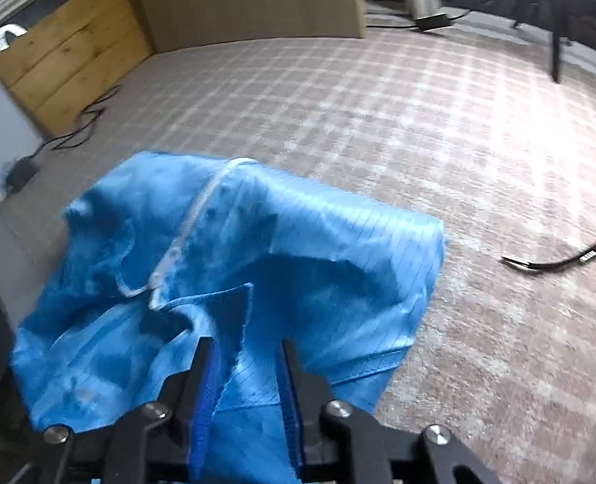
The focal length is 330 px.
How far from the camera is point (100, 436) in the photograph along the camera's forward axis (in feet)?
0.198

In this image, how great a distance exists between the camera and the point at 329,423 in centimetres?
7.1

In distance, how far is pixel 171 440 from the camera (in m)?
0.063

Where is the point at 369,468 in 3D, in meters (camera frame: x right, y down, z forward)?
(0.017, 0.045, 0.055)

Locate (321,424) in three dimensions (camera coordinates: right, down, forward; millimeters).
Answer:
(7, 44, 72)

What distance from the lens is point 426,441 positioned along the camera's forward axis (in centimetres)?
6.4

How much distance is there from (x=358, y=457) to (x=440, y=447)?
21mm

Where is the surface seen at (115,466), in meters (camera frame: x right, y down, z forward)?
(-0.035, 0.045, 0.048)

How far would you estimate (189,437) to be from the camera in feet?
0.208

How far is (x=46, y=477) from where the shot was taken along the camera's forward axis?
40 mm

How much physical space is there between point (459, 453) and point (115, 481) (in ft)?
0.243

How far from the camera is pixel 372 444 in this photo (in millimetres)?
62

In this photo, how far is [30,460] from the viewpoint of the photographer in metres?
0.042

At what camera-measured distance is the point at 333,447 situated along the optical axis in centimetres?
6.7
